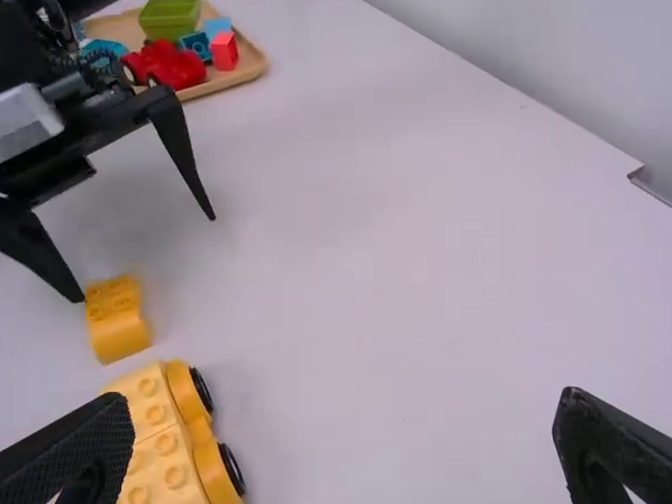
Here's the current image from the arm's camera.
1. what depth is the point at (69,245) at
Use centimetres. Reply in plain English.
The estimated depth of the point at (69,245) from the camera is 34.5 cm.
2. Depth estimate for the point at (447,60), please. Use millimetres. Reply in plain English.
The range from the camera to the point at (447,60) is 512 mm.
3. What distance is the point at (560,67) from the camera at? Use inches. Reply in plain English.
Seen from the camera, the point at (560,67) lies at a depth of 17.2 in.
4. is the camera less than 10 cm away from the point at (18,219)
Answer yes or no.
No.
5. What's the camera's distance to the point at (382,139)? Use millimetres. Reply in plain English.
From the lens, the point at (382,139) is about 416 mm away.
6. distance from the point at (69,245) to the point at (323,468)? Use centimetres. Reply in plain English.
The segment joining the point at (69,245) and the point at (323,468) has a length of 26.2 cm.
